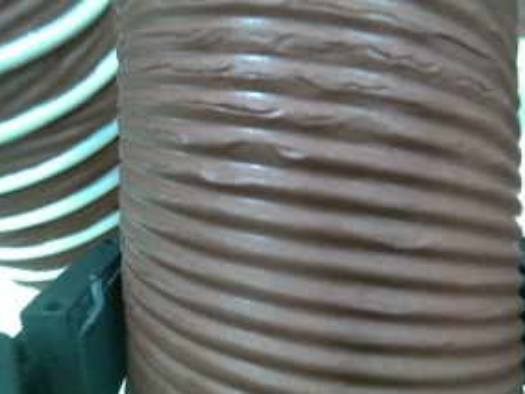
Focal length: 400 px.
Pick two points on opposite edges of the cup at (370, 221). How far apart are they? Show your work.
Real size ≈ 6.6 cm
Edges: (122, 221), (516, 221)
Apparent size = 516 − 122 = 394 px
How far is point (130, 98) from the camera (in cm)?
6.6
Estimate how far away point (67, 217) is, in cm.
12.1
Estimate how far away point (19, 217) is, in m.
0.115
